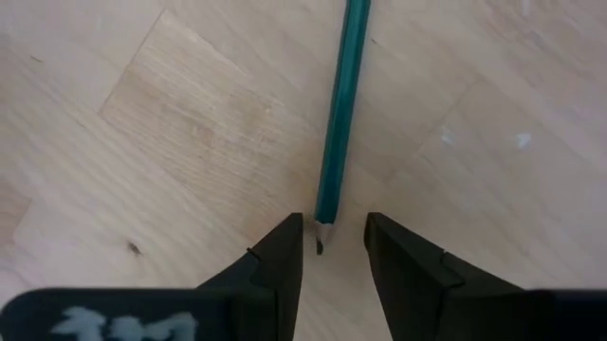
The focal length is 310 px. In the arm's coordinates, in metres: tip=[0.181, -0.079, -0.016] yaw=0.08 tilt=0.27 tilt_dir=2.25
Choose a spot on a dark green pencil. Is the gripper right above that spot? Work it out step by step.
Dark green pencil: pixel (340, 114)
Where the gripper would land: (334, 223)
Gap right in the picture ~ 0.002 m
Gap up in the picture ~ 0.038 m
Picture right, in the arm's axes = (cos(yaw), sin(yaw)) = (cos(0.08), sin(0.08)) = (0.997, 0.080)
Picture up, in the arm's axes = (-sin(yaw), cos(yaw)) = (-0.080, 0.997)
Move = gap right * picture right + gap up * picture up = 0.002 * (0.997, 0.080) + 0.038 * (-0.080, 0.997) = (-0.001, 0.038) m
New position = tip + move = (0.181, -0.079) + (-0.001, 0.038) = (0.180, -0.041) m
Length of the move = sqrt((-0.001)**2 + 0.038**2) = 0.038 m
Lined up (within 0.02 m)? 0.038 >= 0.02, so no
